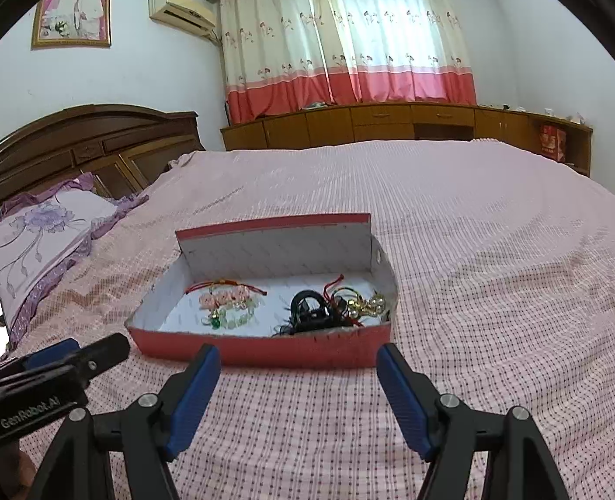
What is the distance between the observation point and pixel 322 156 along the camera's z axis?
1.059m

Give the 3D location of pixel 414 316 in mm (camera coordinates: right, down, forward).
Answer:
(111, 66, 256)

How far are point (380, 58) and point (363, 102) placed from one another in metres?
0.508

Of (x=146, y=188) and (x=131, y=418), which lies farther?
(x=146, y=188)

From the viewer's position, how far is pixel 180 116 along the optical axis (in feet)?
4.979

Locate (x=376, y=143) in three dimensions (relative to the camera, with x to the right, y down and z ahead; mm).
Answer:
(316, -489, 1131)

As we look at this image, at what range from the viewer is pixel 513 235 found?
1.109 ft

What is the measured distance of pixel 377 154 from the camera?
944 millimetres

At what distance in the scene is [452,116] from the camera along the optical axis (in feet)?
6.015

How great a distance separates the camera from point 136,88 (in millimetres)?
1143

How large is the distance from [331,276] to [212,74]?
8.184ft

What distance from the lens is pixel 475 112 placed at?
174.9 centimetres

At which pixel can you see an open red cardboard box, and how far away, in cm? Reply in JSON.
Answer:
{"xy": [275, 351], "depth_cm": 20.7}

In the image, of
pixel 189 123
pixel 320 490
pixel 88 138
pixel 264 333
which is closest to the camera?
pixel 320 490

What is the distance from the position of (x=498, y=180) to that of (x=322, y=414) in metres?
0.723

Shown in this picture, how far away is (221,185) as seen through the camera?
90.2 centimetres

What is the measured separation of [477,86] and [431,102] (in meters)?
0.672

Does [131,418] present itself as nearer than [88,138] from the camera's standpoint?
Yes

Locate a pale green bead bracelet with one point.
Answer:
(233, 317)

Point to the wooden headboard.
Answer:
[78, 145]

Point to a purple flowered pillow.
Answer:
[39,232]
